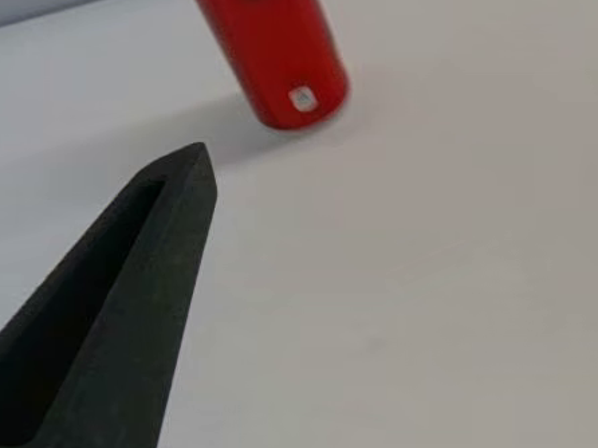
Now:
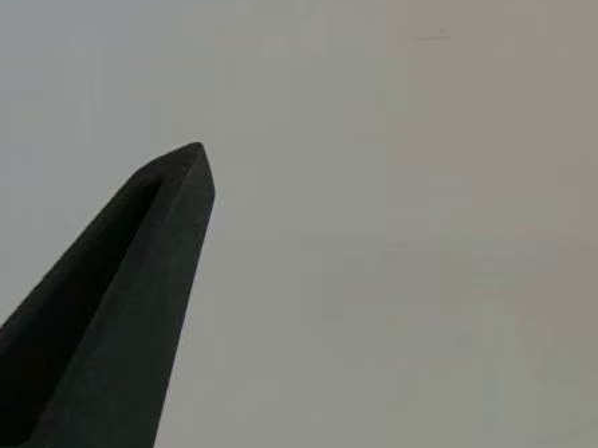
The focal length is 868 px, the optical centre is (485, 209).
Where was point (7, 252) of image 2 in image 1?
out of view
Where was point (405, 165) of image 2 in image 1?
out of view
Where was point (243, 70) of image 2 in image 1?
[225, 436]
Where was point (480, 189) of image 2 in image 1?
out of view
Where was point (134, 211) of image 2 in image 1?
on the gripper
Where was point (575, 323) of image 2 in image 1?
out of view
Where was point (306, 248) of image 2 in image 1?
out of view
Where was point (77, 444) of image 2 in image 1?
on the gripper
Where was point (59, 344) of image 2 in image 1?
on the gripper
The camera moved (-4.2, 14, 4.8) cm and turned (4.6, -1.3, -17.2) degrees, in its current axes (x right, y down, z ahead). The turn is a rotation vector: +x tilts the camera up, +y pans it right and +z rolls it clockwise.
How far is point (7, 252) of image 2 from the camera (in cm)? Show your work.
Match in image 1: out of view, so can't triangulate
Depth ≈ 24.5 cm
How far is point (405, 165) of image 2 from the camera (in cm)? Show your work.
Match in image 1: out of view, so can't triangulate
Depth ≈ 27.7 cm
